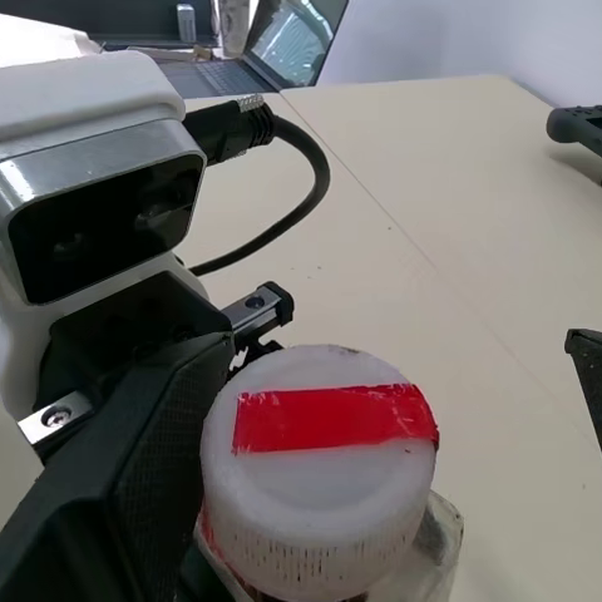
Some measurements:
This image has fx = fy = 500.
distance camera the bottle at pixel (321, 513)

It's roughly 7.4 cm from the lens.

The red label strip at pixel (276, 420) — how wide is it in reality?

My estimate is 1.0 cm.

Give me the longest visible dimension of the red label strip at pixel (276, 420).

Probably 3.4 cm.

How far back from the lens is the red label strip at pixel (276, 420)?

It's about 8.3 cm away.

